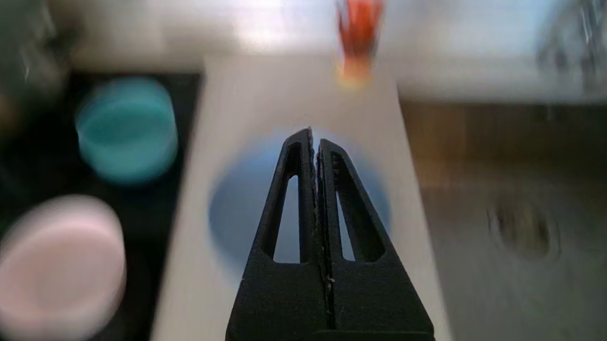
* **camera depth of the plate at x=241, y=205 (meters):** 0.466
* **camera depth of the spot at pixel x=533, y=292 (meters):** 0.656
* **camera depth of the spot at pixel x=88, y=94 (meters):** 0.585
